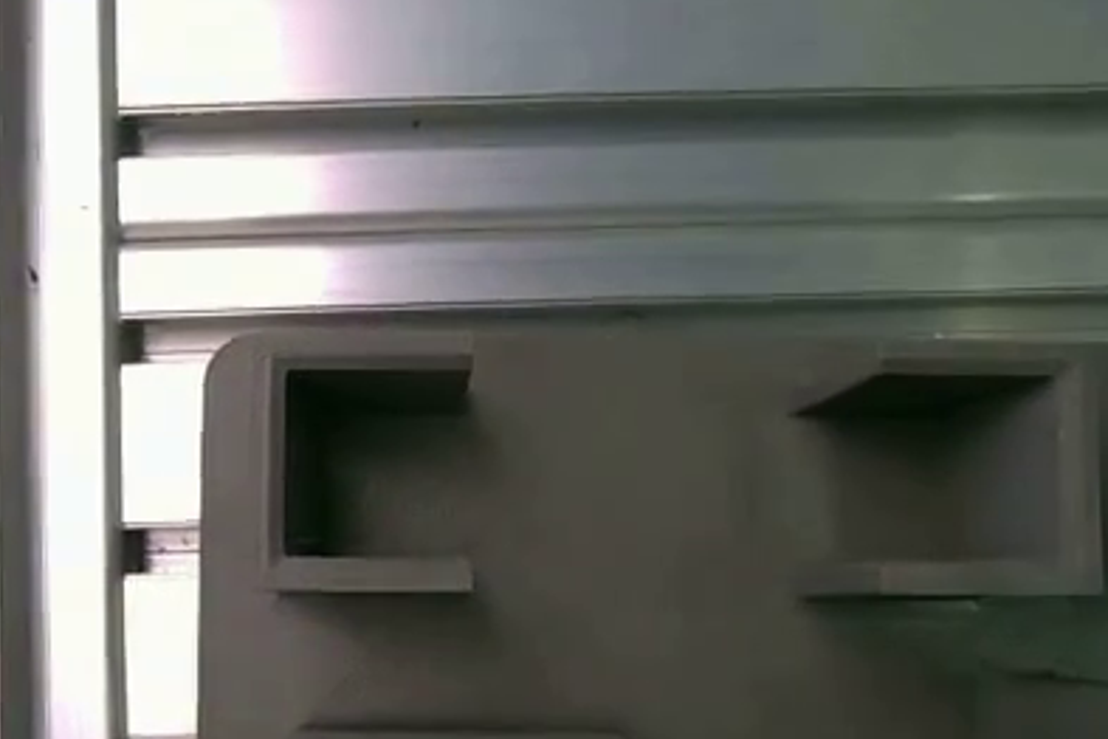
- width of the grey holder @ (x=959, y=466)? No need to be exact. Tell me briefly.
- Close to 47 mm.
